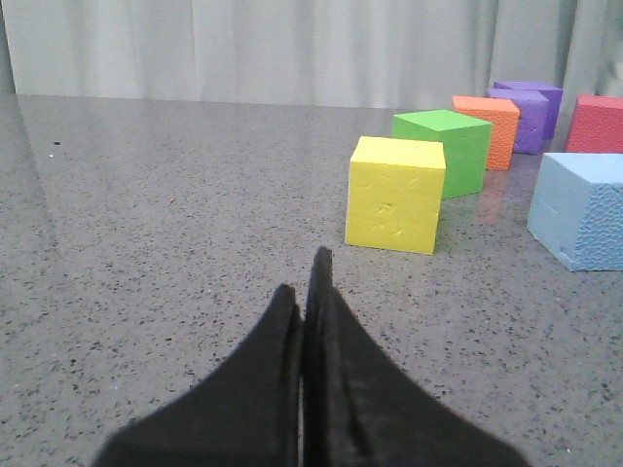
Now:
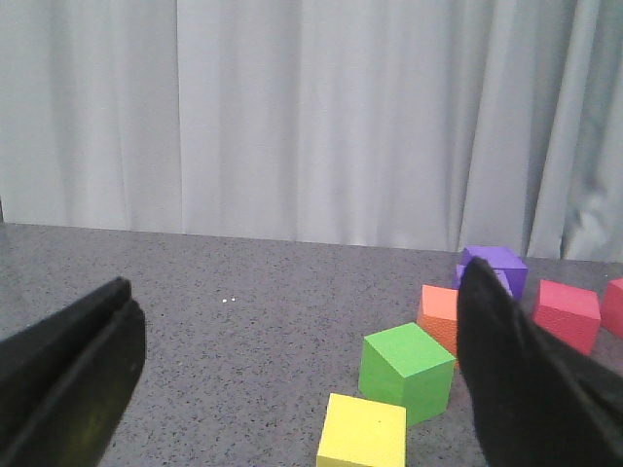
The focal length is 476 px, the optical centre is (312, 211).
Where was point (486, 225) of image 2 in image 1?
[515, 76]
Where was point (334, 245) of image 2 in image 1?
[354, 108]
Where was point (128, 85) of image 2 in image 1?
out of view
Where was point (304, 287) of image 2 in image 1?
[325, 128]
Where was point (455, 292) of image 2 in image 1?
[487, 98]
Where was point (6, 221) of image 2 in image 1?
[18, 92]
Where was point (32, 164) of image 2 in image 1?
[43, 29]
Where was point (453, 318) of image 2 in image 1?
[487, 109]
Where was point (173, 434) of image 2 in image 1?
[197, 202]
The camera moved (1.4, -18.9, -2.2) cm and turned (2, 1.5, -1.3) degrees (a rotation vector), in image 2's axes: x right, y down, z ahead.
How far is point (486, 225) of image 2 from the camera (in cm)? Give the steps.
Match in image 1: (515, 76)
Lens distortion: small
With the camera's turn undone = (515, 76) rotated by (-2, -1.5, 1.3) degrees = (501, 100)
Disparity in y = 100 - 225 = -125 px
Pixels from centre = 100 - 211 = -111 px
Depth = (focal length * move down - pixels from centre * move ahead) / disparity = (476 * (-18.9) - (-111) * (-2.2)) / (-125) = (-8996.4 - 244.2) / (-125) = -9240.6 / (-125) = 73.9 cm
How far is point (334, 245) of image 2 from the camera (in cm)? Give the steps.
Match in image 1: (354, 108)
Lens distortion: small
With the camera's turn undone = (354, 108) rotated by (-2, -1.5, 1.3) degrees = (343, 126)
Disparity in y = 126 - 245 = -119 px
Pixels from centre = 126 - 211 = -85 px
Depth = (focal length * move down - pixels from centre * move ahead) / disparity = (476 * (-18.9) - (-85) * (-2.2)) / (-119) = (-8996.4 - 187) / (-119) = -9183.4 / (-119) = 77.2 cm
